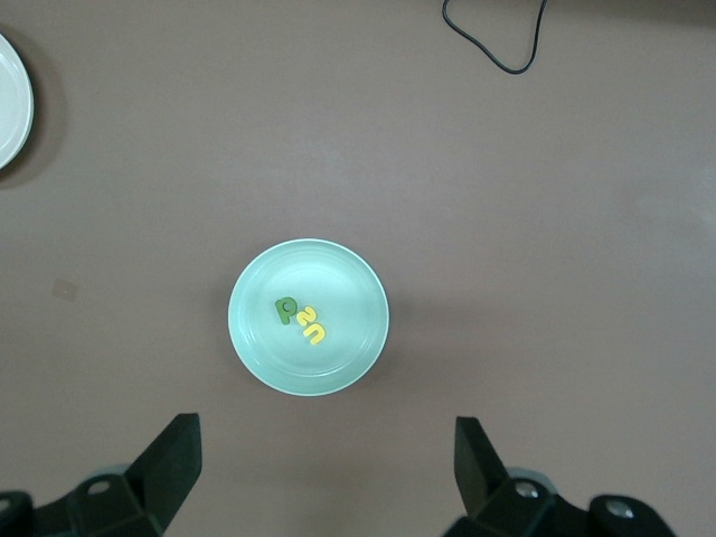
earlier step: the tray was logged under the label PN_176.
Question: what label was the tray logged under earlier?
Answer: the tray was logged under the label PN_176.

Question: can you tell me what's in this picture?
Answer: a robot gripper's two black fingers are over a plain greyish surface with a round plate holding a few small colourful letter shapes, plus part of a white round dish and a dark cord at the edges.

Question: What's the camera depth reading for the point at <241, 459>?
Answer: 22.7 inches.

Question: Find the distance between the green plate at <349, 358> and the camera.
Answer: 22.0 inches.

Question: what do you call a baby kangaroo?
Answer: a baby kangaroo is called a joey.

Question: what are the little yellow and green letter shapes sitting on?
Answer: a mint green plate

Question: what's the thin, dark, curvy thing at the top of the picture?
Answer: a cable or cord

